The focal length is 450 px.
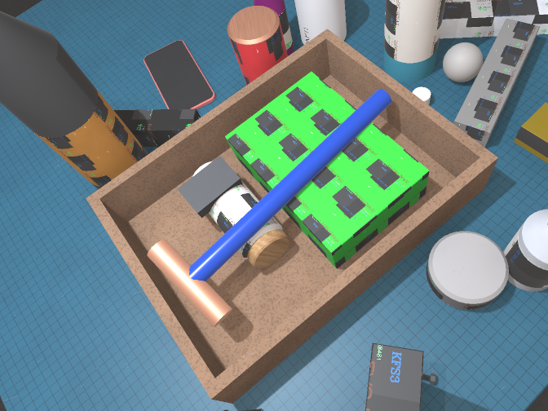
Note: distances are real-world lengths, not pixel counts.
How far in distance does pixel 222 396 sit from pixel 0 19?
0.421m

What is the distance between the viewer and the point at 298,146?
0.564m

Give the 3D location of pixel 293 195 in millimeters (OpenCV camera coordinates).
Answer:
(23, -12, 525)

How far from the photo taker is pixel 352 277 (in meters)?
0.465

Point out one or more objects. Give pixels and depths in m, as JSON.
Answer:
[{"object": "block", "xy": [209, 186], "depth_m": 0.554}, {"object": "phone", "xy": [178, 77], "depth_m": 0.739}, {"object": "hammer", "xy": [258, 217], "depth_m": 0.510}, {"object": "box", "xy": [345, 183], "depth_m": 0.527}]

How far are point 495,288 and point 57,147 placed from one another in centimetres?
52.4

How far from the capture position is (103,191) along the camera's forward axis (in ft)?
1.899

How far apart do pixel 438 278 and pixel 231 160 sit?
1.077 feet

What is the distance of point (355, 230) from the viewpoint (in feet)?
1.639

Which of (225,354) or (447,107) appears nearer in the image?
(225,354)

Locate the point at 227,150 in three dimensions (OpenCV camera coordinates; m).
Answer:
(-0.068, -0.081, 0.661)

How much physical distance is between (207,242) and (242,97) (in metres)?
0.200

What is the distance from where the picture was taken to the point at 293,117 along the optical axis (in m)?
0.585

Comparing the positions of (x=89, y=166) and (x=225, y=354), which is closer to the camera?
(x=225, y=354)

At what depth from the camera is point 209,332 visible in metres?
0.543

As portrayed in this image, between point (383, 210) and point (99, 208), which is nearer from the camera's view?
point (383, 210)

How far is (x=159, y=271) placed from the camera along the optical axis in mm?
593

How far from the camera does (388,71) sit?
662mm
